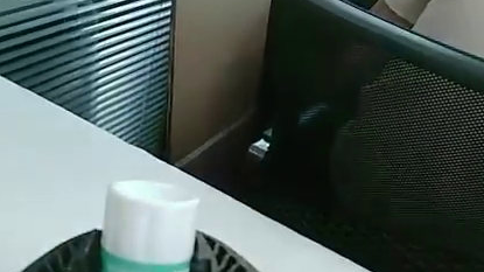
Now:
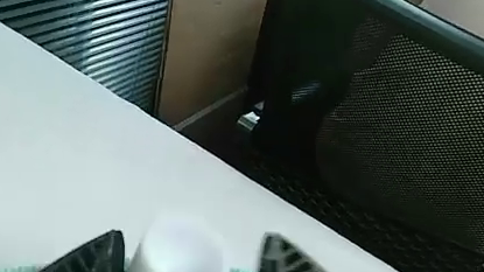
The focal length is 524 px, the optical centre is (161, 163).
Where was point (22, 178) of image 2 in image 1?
[31, 234]
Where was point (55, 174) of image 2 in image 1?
[63, 227]
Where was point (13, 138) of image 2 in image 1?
[21, 195]
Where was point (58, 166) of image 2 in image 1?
[66, 219]
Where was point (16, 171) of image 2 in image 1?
[26, 227]
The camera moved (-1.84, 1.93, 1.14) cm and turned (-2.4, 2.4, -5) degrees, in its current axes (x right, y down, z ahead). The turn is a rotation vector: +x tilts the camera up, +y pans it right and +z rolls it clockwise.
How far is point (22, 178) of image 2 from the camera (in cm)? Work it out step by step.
Match in image 1: (31, 234)
Lens distortion: small
Without the rotation = (31, 234) rotated by (2.4, -2.4, 5) degrees = (3, 200)
Parallax in y = 200 - 178 = 22 px
Pixels from centre = 200 - 163 = 37 px
Depth = (focal length * move down - pixels from centre * move ahead) / parallax = (524 * 1.93 - 37 * 1.14) / 22 = (1011.32 - 42.18) / 22 = 969.14 / 22 = 44.1 cm
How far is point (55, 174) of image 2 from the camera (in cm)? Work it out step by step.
Match in image 1: (63, 227)
Lens distortion: small
Without the rotation = (63, 227) rotated by (2.4, -2.4, 5) degrees = (36, 196)
Parallax in y = 196 - 174 = 22 px
Pixels from centre = 196 - 163 = 33 px
Depth = (focal length * move down - pixels from centre * move ahead) / parallax = (524 * 1.93 - 33 * 1.14) / 22 = (1011.32 - 37.62) / 22 = 973.7 / 22 = 44.3 cm
